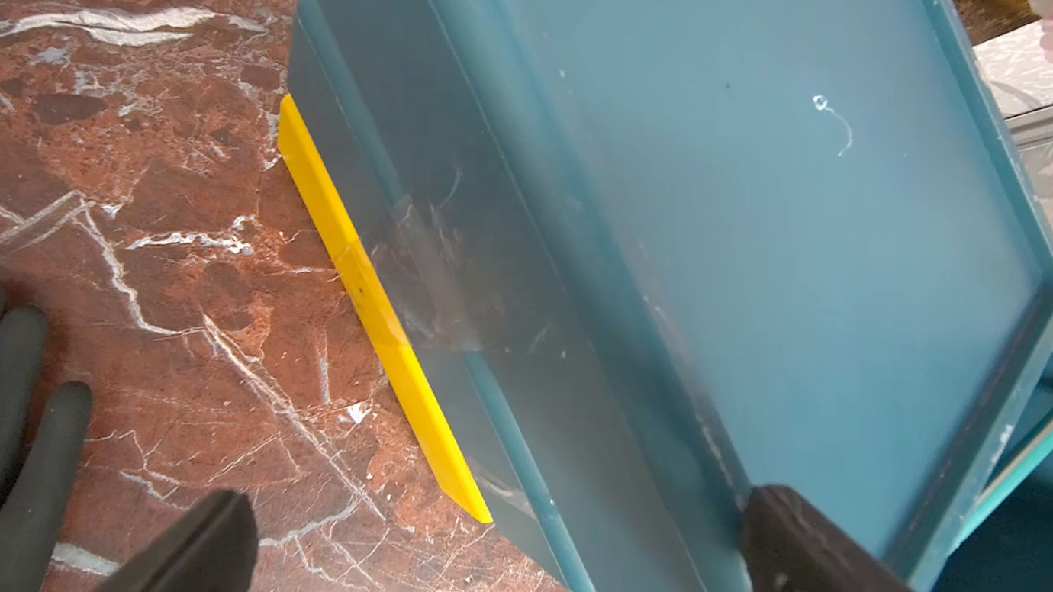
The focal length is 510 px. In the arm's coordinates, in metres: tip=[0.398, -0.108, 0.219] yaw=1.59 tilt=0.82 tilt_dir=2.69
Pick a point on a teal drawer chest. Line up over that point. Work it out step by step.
Teal drawer chest: pixel (719, 125)
Where the gripper would land: (329, 413)
Error right in the picture ≈ 0.052 m
Error up in the picture ≈ 0.077 m
Picture right, in the arm's axes = (cos(yaw), sin(yaw)) = (cos(1.59), sin(1.59)) = (-0.019, 1.000)
Picture up, in the arm's axes = (-sin(yaw), cos(yaw)) = (-1.000, -0.019)
Move = error right × picture right + error up × picture up = 0.052 × (-0.019, 1.000) + 0.077 × (-1.000, -0.019) = (-0.078, 0.051) m
Goal = tip + move = (0.398, -0.108) + (-0.078, 0.051) = (0.320, -0.057) m
Distance to move = √((-0.078)² + 0.051²) = 0.093 m
Lined up already (within 0.02 m)? 0.093 ≥ 0.02, so no
